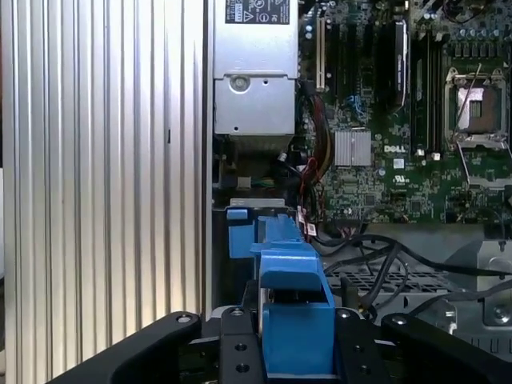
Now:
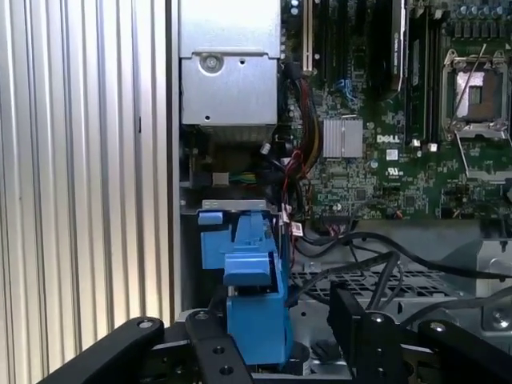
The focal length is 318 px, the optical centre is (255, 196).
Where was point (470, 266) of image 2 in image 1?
[470, 264]
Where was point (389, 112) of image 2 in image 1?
[395, 125]
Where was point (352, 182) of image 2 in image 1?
[361, 189]
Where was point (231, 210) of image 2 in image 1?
[254, 208]
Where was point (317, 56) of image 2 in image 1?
[329, 75]
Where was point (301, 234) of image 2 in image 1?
[315, 234]
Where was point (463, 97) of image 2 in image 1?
[464, 110]
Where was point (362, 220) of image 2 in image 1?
[371, 223]
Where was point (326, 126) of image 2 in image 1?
[337, 137]
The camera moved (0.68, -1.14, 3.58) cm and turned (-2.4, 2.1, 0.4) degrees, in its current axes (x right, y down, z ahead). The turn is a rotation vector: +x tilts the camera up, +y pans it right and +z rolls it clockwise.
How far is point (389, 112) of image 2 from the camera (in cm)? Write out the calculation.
Match in image 1: (395, 125)
Lens distortion: small
With the camera's turn undone = (395, 125) rotated by (2.4, -2.1, -0.4) degrees = (382, 111)
Disparity in x = 382 − 389 = -7 px, too small to triangulate
Depth ≈ 35.5 cm
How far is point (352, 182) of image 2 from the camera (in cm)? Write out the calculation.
Match in image 1: (361, 189)
Lens distortion: small
With the camera's turn undone = (361, 189) rotated by (2.4, -2.1, -0.4) degrees = (348, 175)
Disparity in y = 175 − 182 = -7 px, too small to triangulate
Depth ≈ 35.9 cm
